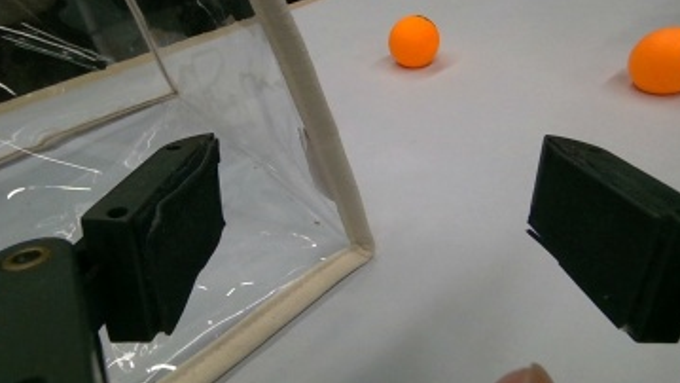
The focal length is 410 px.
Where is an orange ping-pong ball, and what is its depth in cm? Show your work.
Position in the image: (671, 55)
Edge pixels: (668, 27), (668, 93)
Apparent size = 93 − 27 = 66 px
Physical size ≈ 4.0 cm
Distance = focal length × physical size / apparent size = 410 × 4.0 / 66 = 24.8 cm
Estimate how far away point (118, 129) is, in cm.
30.5
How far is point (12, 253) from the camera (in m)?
0.067
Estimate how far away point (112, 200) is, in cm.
7.3
